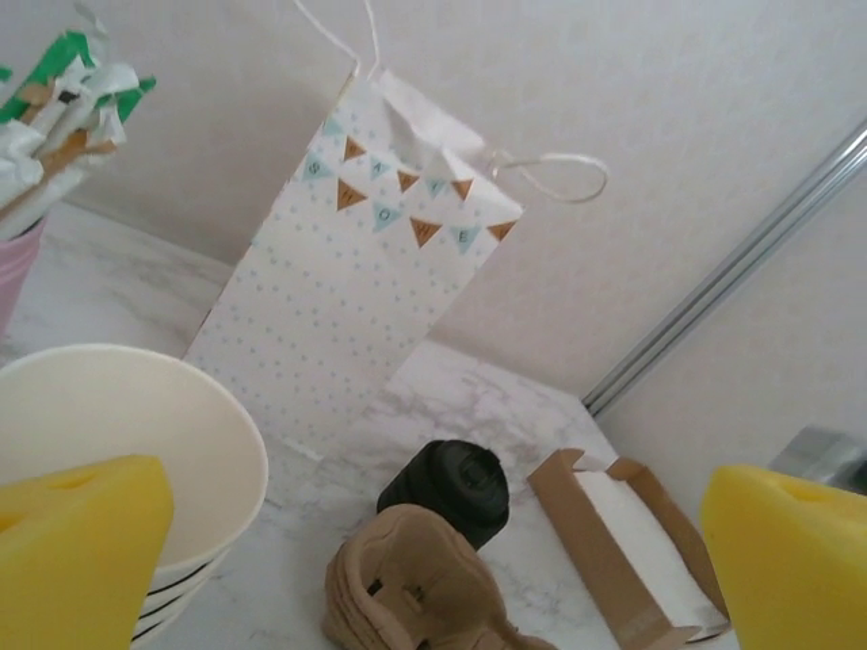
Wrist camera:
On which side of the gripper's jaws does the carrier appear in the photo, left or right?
left

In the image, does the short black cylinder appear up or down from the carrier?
up

